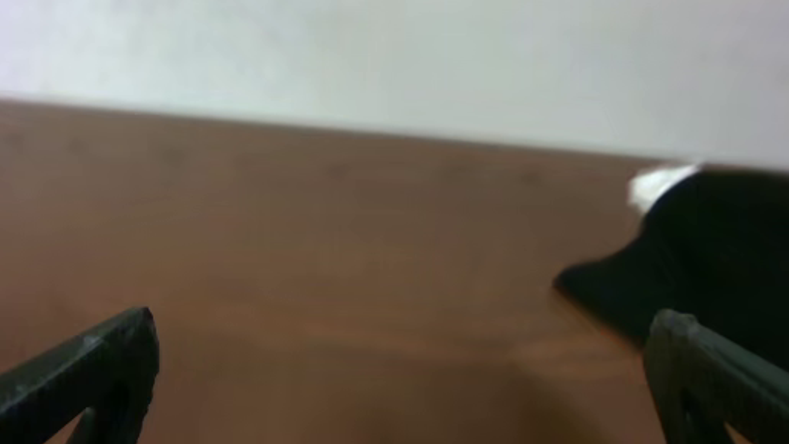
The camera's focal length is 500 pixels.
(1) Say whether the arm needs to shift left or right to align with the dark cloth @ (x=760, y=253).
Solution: right
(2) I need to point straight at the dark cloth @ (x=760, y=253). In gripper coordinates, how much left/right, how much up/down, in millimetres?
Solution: 296 to the right, 162 down
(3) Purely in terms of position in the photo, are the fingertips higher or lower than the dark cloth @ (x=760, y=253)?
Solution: lower
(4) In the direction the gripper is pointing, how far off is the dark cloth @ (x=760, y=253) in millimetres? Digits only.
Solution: 271
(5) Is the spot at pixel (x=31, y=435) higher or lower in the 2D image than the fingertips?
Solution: lower
